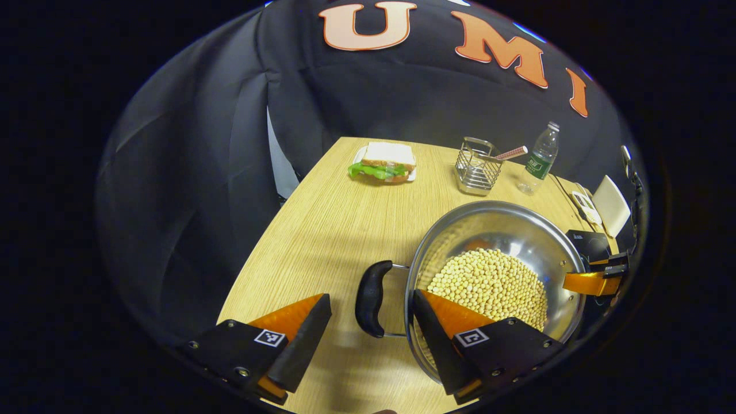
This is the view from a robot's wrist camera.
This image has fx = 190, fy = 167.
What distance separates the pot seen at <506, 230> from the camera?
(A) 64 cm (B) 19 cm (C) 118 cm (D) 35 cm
B

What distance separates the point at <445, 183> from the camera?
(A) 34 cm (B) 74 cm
A

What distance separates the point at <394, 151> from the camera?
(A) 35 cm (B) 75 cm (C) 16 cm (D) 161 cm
A

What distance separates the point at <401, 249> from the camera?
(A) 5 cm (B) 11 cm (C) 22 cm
C

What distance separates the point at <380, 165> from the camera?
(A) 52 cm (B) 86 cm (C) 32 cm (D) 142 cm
C

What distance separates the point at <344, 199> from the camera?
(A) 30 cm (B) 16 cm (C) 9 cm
A

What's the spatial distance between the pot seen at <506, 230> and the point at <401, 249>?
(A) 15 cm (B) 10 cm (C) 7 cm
A

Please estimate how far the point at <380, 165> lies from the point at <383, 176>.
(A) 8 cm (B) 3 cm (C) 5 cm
B

